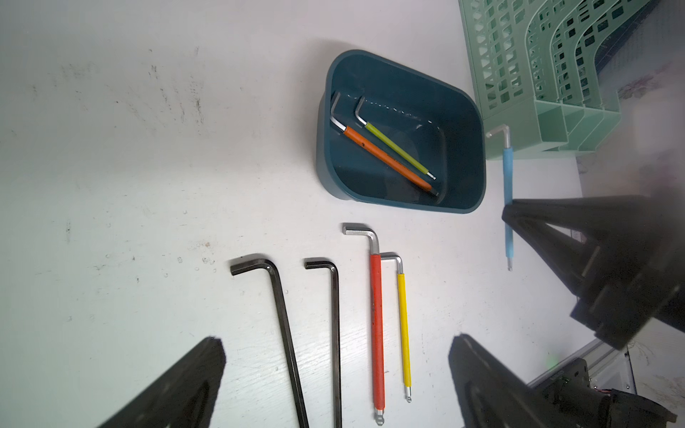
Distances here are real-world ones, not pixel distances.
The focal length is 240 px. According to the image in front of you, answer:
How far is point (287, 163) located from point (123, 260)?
0.599ft

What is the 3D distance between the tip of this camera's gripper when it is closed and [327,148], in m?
0.189

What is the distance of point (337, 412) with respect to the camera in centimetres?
28.4

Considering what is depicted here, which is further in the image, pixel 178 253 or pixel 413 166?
pixel 413 166

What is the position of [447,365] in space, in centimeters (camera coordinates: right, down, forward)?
(16.4, 21.8, 36.0)

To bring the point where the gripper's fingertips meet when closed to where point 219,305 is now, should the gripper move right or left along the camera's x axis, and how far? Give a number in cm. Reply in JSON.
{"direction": "left", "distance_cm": 12.4}

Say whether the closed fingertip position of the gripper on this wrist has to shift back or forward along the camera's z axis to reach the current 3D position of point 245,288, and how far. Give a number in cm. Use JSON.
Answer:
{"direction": "forward", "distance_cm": 16.6}

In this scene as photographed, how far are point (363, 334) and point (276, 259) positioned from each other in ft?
0.481

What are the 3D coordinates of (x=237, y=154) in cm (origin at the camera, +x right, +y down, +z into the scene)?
(-11.5, -6.0, 27.2)

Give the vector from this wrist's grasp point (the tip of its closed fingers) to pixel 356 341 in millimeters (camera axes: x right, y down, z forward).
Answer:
(24, 106, 211)

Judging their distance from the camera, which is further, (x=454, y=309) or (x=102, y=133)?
(x=454, y=309)

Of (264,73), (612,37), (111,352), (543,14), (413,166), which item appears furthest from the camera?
(612,37)

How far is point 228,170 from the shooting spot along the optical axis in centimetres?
26.6

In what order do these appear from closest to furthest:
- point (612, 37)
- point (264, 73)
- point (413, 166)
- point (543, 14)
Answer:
point (264, 73)
point (413, 166)
point (543, 14)
point (612, 37)

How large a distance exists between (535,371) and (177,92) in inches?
27.17

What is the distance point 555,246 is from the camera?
0.628 feet

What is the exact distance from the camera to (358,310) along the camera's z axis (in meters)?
0.311

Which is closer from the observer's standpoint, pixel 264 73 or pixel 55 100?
pixel 55 100

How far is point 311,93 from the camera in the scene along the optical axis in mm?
317

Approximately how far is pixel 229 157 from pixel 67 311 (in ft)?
0.611

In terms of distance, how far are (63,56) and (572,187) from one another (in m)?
0.881

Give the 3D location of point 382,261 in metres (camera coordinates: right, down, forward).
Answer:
(0.061, 0.065, 0.333)

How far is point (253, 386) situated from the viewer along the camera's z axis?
0.834 feet

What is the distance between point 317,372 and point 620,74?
715 millimetres

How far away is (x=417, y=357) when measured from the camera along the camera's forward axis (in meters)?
0.340

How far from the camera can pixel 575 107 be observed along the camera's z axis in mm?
421

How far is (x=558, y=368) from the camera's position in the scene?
0.469 metres
